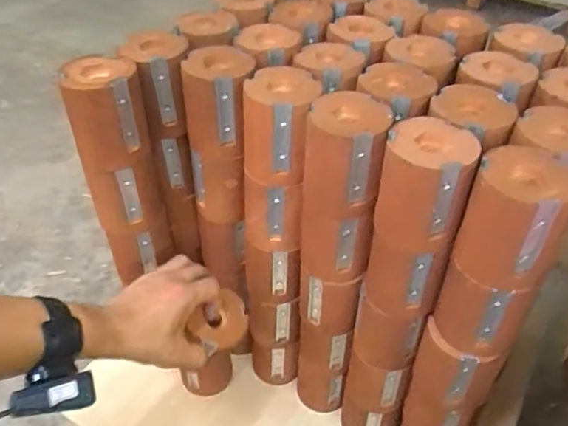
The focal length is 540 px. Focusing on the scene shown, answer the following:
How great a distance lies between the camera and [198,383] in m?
0.81

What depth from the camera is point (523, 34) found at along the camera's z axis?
610 mm

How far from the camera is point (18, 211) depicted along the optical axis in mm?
1607

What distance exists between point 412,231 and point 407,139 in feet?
0.28

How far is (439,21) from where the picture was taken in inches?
25.24

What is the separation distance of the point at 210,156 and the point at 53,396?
291mm

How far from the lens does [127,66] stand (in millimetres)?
545

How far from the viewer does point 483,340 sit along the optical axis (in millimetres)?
514

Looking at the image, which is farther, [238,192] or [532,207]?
[238,192]

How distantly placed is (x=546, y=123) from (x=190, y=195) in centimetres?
41.9

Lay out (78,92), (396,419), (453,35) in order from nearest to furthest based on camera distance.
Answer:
(78,92)
(453,35)
(396,419)

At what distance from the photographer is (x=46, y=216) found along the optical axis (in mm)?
1593

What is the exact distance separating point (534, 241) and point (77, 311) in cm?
40.8

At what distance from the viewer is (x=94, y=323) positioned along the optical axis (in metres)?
0.51

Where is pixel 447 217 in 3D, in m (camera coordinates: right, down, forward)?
(0.143, 0.004, 0.472)

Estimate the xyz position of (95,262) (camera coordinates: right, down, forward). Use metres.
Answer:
(-0.516, 0.135, 1.462)

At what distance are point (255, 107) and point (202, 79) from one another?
68 mm

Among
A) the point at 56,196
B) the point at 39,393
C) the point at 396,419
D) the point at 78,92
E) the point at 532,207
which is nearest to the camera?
the point at 532,207

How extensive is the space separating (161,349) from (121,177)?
191 mm

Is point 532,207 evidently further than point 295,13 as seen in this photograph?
No

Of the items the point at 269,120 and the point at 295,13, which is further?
the point at 295,13

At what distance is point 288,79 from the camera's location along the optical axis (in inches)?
21.33

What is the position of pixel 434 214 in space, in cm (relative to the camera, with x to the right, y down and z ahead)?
(13.2, 0.1, 47.3)
